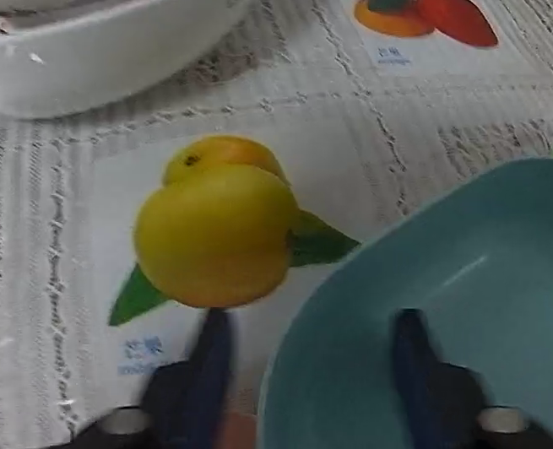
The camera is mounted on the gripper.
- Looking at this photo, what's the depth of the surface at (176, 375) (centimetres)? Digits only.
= 10
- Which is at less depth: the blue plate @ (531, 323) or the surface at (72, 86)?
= blue plate @ (531, 323)
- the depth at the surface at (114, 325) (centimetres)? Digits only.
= 15
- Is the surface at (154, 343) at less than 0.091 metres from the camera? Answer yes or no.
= no
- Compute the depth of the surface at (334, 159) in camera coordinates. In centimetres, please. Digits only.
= 19
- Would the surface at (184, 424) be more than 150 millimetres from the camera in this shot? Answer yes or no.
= no
